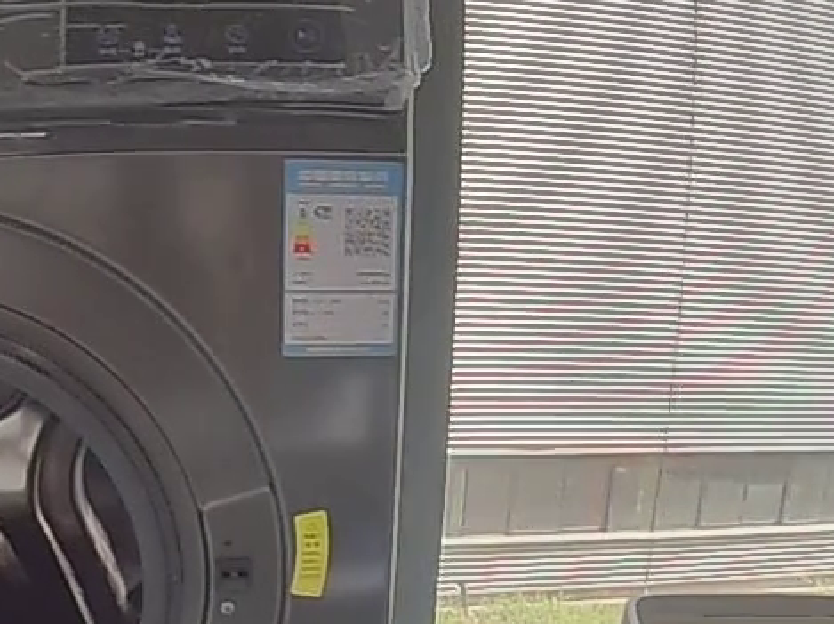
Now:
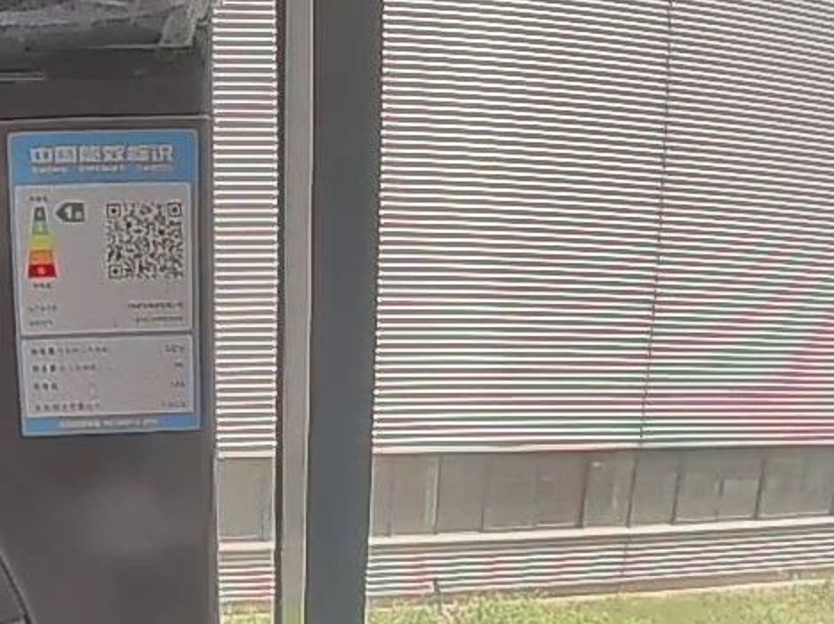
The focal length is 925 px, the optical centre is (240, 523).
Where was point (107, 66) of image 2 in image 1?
[347, 119]
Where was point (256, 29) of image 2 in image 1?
hidden
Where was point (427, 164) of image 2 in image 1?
[493, 177]
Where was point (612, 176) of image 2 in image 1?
[648, 189]
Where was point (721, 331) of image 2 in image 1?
[739, 322]
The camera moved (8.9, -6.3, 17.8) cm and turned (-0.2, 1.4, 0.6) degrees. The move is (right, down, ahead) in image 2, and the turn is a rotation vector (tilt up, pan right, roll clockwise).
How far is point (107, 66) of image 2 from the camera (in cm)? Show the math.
Match in image 1: (347, 119)
Lens distortion: too large to triangulate
Depth ≈ 29.4 cm
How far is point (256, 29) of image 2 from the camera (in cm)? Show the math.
Match in image 1: hidden, so can't triangulate
Depth ≈ 85.1 cm
